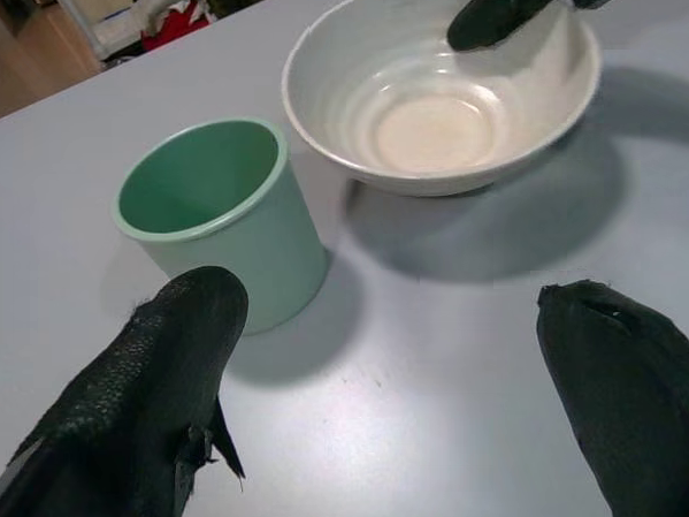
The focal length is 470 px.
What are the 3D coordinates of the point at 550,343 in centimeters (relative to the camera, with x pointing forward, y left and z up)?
(9.6, -4.3, -1.8)

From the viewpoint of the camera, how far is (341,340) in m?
0.217

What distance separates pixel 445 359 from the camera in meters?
0.200

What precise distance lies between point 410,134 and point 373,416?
17.1 centimetres

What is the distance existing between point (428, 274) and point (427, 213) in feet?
0.132

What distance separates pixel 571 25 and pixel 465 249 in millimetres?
124

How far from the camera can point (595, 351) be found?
7.9cm

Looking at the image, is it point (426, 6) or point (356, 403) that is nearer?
point (356, 403)

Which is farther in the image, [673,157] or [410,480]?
[673,157]

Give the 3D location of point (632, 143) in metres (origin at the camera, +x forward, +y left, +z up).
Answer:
(0.246, -0.154, 0.061)

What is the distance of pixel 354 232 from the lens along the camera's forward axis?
0.256m

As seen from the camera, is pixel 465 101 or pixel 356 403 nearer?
pixel 356 403

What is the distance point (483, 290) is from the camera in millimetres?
215

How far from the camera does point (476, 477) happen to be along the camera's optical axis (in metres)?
0.167

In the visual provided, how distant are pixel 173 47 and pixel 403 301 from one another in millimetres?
393

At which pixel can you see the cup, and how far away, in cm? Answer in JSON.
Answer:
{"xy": [219, 219], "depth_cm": 17.5}

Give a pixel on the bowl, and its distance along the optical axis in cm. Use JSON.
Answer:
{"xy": [437, 92], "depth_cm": 29.8}

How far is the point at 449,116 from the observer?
0.940 feet

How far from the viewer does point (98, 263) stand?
0.941 feet
